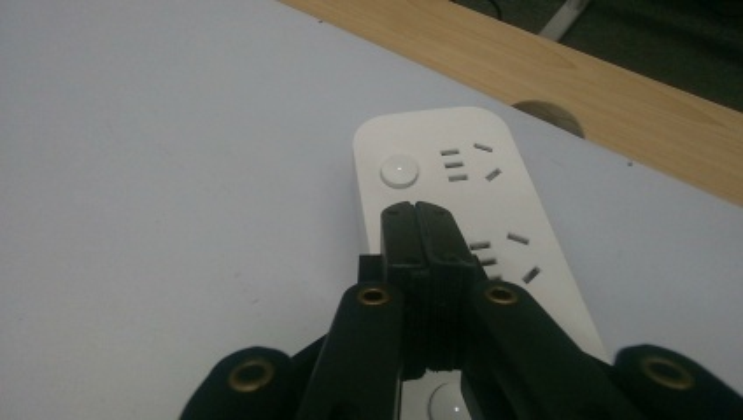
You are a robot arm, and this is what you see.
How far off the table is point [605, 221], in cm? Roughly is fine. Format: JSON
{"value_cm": 0}
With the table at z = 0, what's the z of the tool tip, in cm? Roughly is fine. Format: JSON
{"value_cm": 5}
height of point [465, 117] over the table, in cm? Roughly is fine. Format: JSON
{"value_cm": 3}
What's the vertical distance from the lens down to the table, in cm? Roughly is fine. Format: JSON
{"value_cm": 15}
